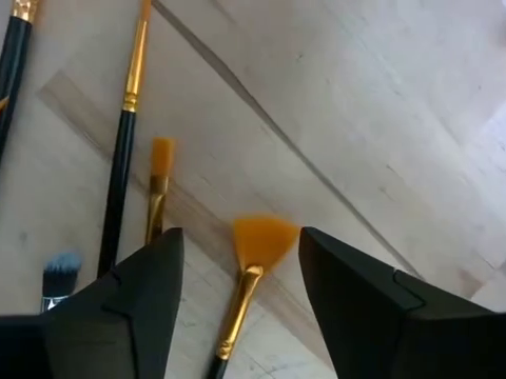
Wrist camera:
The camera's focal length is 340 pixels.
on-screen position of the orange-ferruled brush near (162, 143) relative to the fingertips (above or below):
Above.
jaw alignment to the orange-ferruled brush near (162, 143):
2.7 cm left, 3.1 cm up.
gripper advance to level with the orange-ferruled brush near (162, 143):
0.5 cm.
